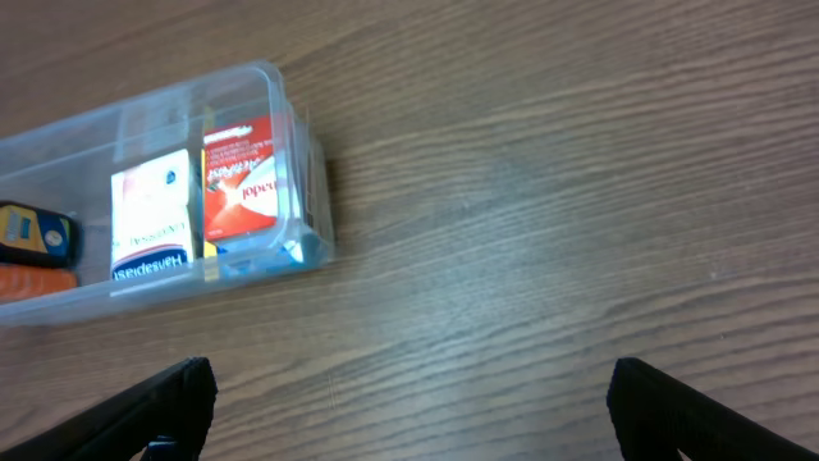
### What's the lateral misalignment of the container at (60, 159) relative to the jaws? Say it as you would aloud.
Eleven inches to the left

